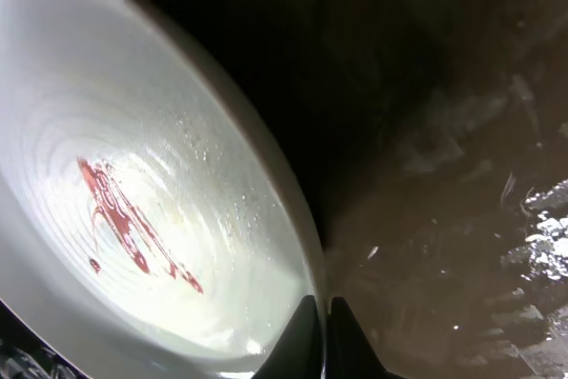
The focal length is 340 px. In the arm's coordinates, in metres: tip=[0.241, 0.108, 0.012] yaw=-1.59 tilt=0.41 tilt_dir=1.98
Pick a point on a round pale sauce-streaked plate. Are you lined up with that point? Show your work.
Round pale sauce-streaked plate: at (201, 158)
Spot straight below the gripper: (347, 261)
Gap right in the picture ≈ -0.040 m
Gap up in the picture ≈ 0.035 m
Picture right, in the arm's axes = (cos(yaw), sin(yaw)) = (cos(-1.59), sin(-1.59)) = (-0.019, -1.000)
Picture up, in the arm's axes = (-sin(yaw), cos(yaw)) = (1.000, -0.019)
Move = gap right · picture right + gap up · picture up = -0.040 · (-0.019, -1.000) + 0.035 · (1.000, -0.019) = (0.036, 0.039) m
Target = tip + move = (0.241, 0.108) + (0.036, 0.039) = (0.277, 0.147) m
Length of the move = √(0.036² + 0.039²) = 0.053 m
Lined up (within 0.02 m)? 0.053 ≥ 0.02, so no
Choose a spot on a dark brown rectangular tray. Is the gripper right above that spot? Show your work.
Dark brown rectangular tray: at (515, 158)
Spot straight below the gripper: (347, 261)
Gap right in the picture ≈ 0.037 m
Gap up in the picture ≈ 0.046 m
Picture right, in the arm's axes = (cos(yaw), sin(yaw)) = (cos(-1.59), sin(-1.59)) = (-0.019, -1.000)
Picture up, in the arm's axes = (-sin(yaw), cos(yaw)) = (1.000, -0.019)
Move = gap right · picture right + gap up · picture up = 0.037 · (-0.019, -1.000) + 0.046 · (1.000, -0.019) = (0.045, -0.038) m
Target = tip + move = (0.241, 0.108) + (0.045, -0.038) = (0.286, 0.070) m
Length of the move = √(0.045² + (-0.038)²) = 0.059 m
Lined up (within 0.02 m)? 0.059 ≥ 0.02, so no
